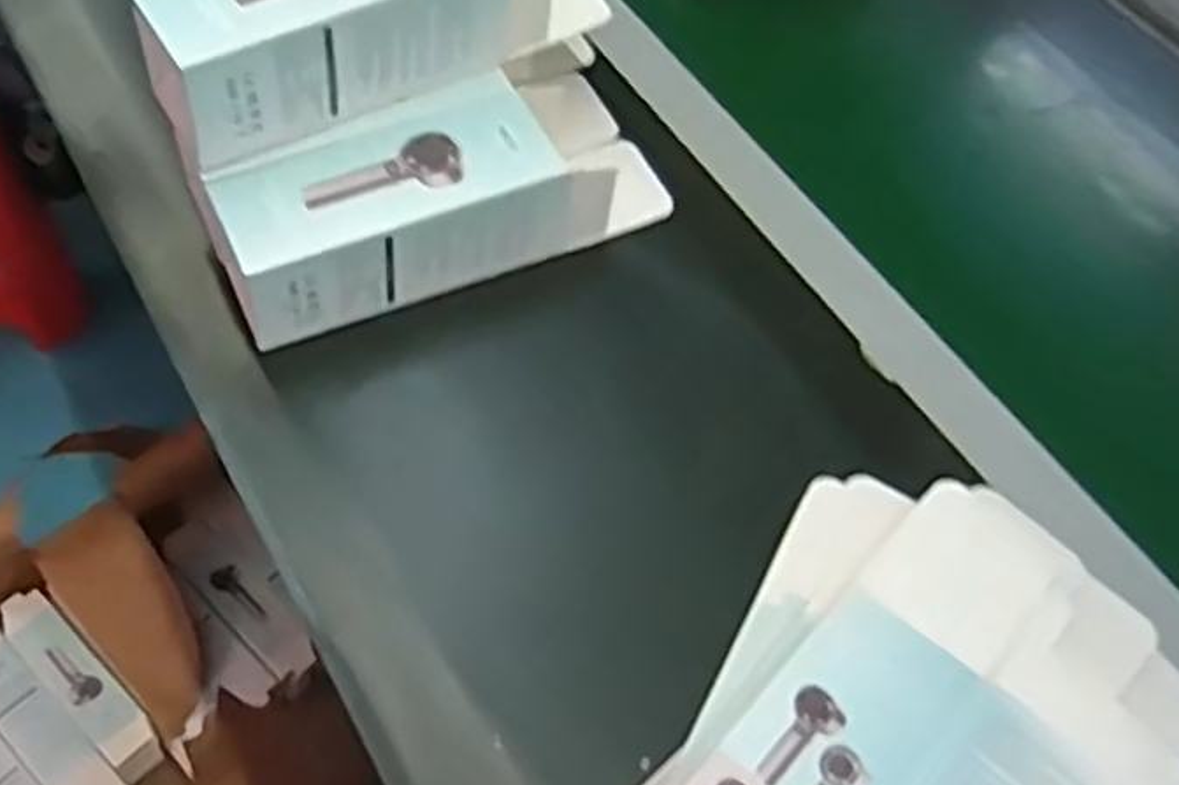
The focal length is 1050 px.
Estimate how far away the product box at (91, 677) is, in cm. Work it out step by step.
Edges: (11, 598), (153, 769)
Actual size ≈ 23.3 cm
Size in pixels = √((153 - 11)² + (769 - 598)²) = 222 px
Depth = focal length · actual size / size in pixels = 1050 · 23.3 / 222 = 110.2 cm
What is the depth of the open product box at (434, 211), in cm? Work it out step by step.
Edges: (227, 279), (633, 146)
Actual size ≈ 21.4 cm
Size in pixels = √((633 - 227)² + (279 - 146)²) = 427 px
Depth = focal length · actual size / size in pixels = 1050 · 21.4 / 427 = 52.6 cm
